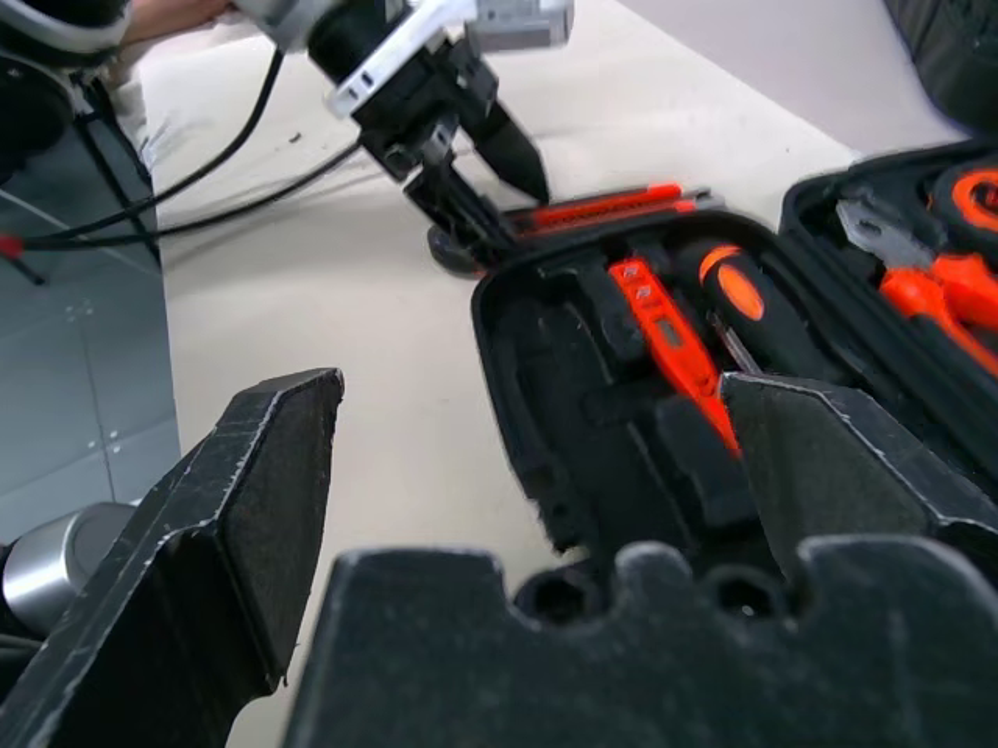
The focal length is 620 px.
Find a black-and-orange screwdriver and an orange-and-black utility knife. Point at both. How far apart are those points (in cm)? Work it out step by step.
Black-and-orange screwdriver: pixel (714, 268), depth ≈ 26.4 cm
Orange-and-black utility knife: pixel (677, 349), depth ≈ 24.0 cm
Gap across the image ≈ 4.2 cm
Depth gap = 26.4 − 24.0 = 2.4 cm
Straight-line distance = √(gap across the image² + depth gap²) = √(4.2² + 2.4²) = 4.8 cm
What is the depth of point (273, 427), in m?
0.071
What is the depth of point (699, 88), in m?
0.404
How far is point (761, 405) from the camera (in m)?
0.090
